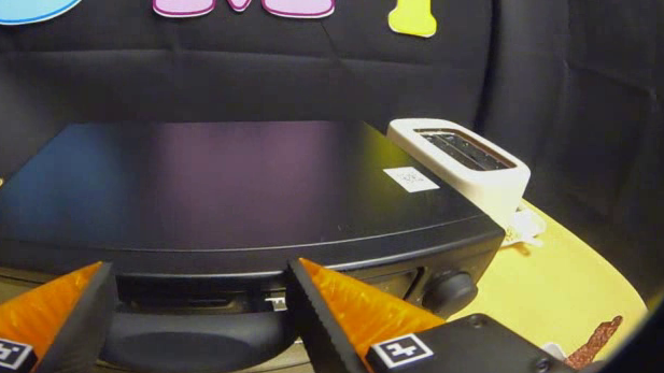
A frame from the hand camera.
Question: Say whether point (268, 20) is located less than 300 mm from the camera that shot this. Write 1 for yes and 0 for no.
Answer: 0

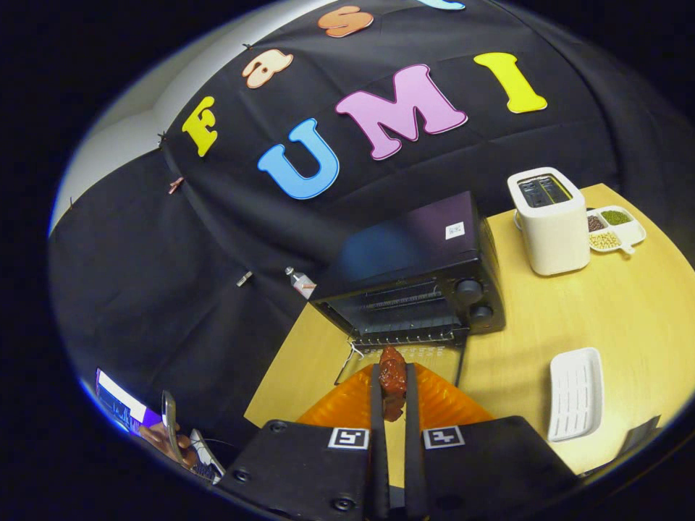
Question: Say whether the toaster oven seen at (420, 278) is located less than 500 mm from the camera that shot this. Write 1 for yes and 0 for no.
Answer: 1

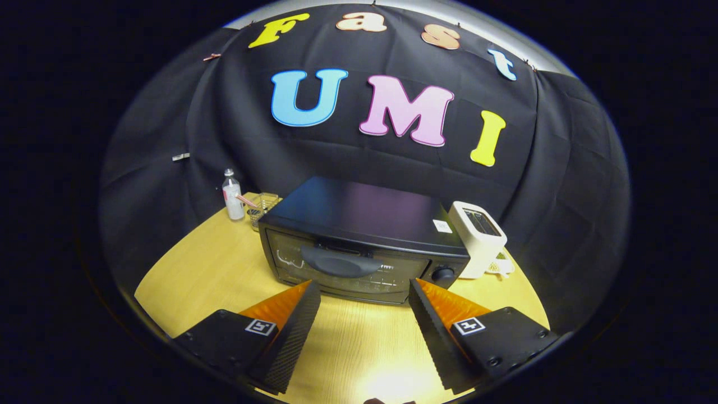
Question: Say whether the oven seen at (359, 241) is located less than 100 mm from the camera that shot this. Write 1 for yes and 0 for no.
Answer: 0

